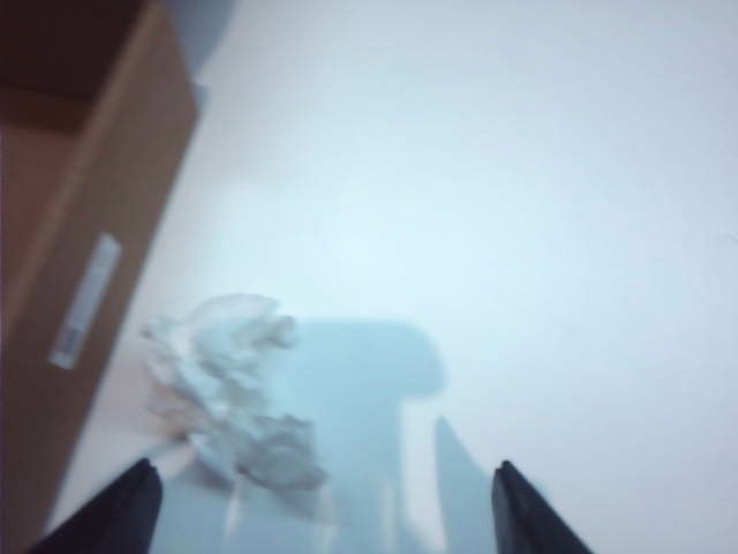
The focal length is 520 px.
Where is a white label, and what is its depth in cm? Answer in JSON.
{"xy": [100, 266], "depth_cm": 17.0}
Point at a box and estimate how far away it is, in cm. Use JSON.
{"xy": [119, 121], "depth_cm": 16.3}
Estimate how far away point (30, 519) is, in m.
0.16
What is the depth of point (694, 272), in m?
0.21
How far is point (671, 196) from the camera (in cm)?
22.4
